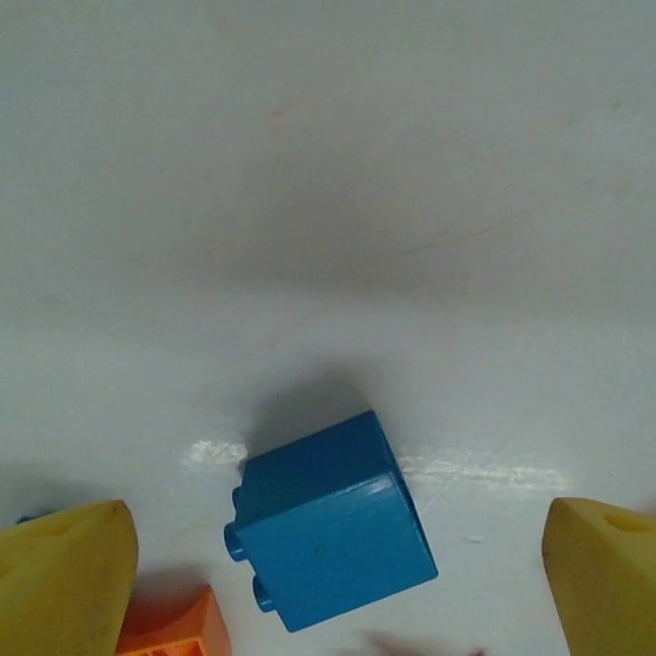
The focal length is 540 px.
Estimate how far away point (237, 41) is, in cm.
12.2
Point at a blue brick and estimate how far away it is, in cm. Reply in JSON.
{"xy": [327, 532], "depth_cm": 11.9}
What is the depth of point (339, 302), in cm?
13.9
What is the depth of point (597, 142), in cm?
13.2
